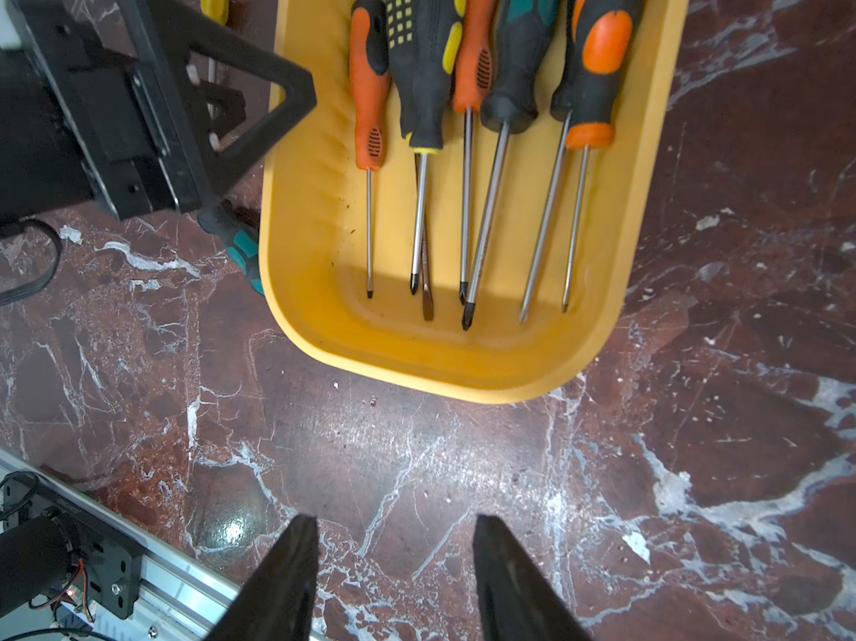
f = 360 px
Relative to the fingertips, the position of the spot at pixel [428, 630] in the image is lower.
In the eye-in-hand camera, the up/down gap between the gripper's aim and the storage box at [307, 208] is 5.0 cm up.
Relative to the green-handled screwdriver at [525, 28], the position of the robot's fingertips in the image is lower.
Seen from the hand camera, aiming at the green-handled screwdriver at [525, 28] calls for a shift up.
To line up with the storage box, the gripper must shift left.
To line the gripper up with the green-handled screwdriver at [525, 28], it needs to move 6.0 cm to the right.
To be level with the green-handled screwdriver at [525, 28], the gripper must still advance 14.5 cm.
